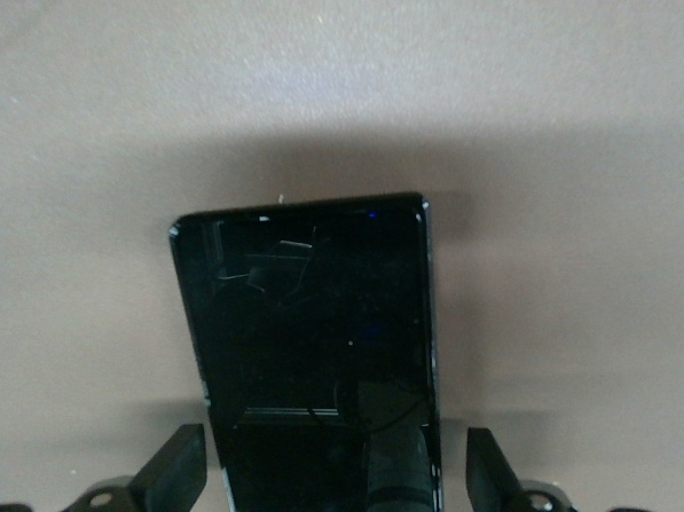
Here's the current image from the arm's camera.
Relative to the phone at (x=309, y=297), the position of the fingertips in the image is lower.
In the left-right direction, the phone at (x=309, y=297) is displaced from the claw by 0.6 cm to the left.
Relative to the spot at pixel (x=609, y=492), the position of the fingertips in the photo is higher.
